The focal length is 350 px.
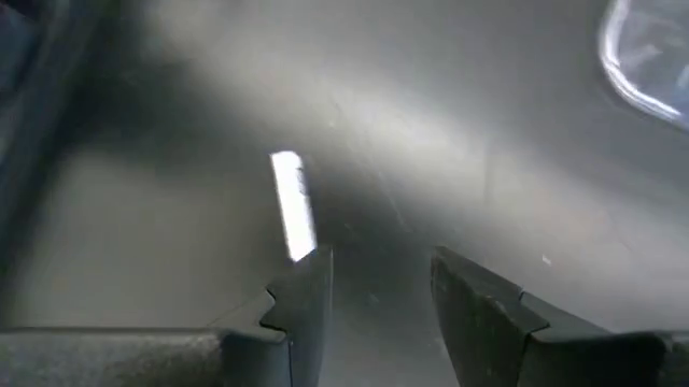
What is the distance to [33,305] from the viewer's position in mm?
156

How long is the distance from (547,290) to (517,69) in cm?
9.5

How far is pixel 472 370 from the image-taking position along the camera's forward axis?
0.073 m

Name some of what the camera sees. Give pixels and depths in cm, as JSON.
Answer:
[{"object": "pale battery", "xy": [291, 204], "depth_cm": 15.0}]

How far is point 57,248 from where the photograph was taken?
0.154 meters

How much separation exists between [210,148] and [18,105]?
77 mm

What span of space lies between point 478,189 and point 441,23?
7.1cm

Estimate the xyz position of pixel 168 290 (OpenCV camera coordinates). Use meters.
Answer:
(-0.080, 0.042, 0.154)

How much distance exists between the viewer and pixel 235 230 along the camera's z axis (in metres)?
0.151

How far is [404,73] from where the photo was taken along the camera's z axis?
0.478 feet

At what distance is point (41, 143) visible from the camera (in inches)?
5.96

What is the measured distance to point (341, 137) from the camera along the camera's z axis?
0.149m

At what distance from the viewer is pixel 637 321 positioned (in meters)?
0.148

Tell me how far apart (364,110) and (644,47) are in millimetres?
118

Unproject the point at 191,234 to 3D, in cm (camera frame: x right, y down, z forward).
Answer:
(-6.9, 1.7, 15.2)
